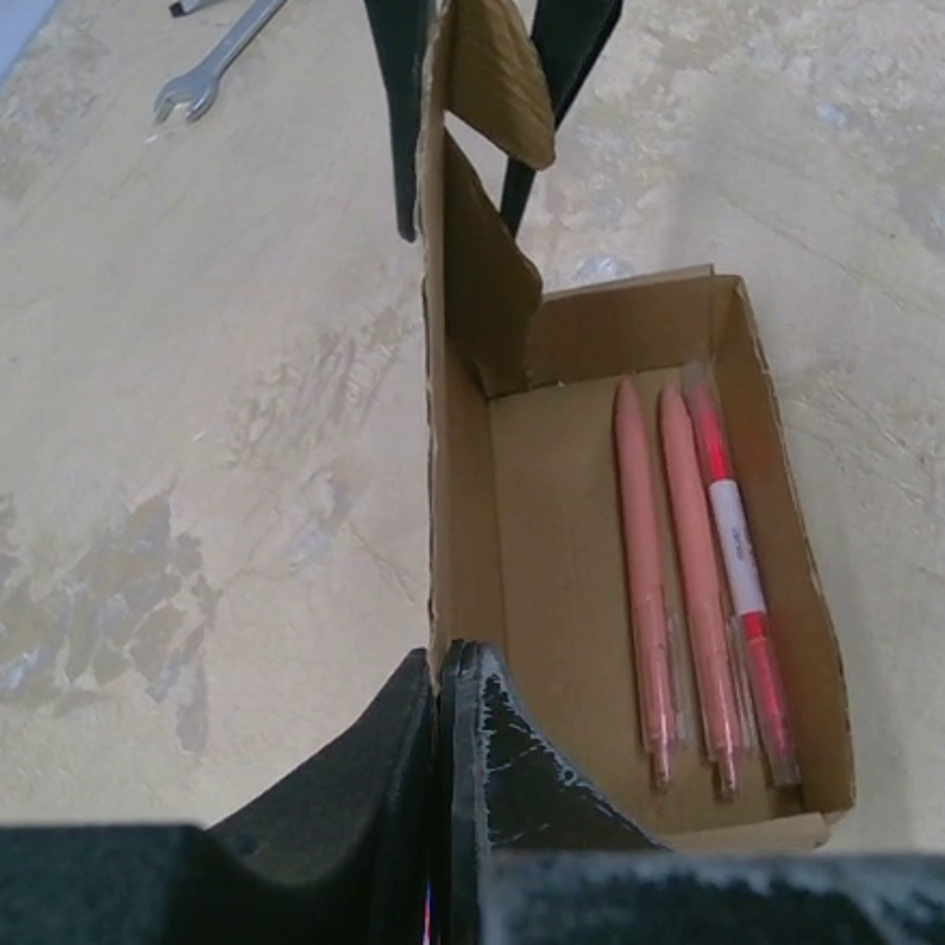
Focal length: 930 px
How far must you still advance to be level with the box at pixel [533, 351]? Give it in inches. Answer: about 7.2 inches
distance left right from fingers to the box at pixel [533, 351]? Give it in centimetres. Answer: 1.8 centimetres right
